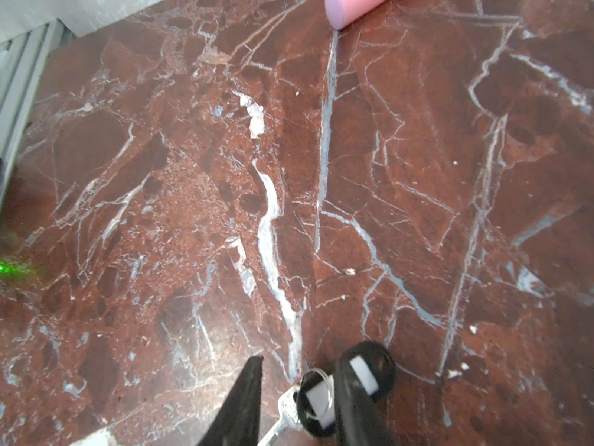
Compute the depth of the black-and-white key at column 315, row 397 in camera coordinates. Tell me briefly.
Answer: Somewhere near 109 millimeters.
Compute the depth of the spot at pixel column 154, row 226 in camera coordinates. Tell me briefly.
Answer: Somewhere near 173 millimeters.
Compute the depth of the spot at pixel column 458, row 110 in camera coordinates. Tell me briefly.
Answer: Somewhere near 157 millimeters.
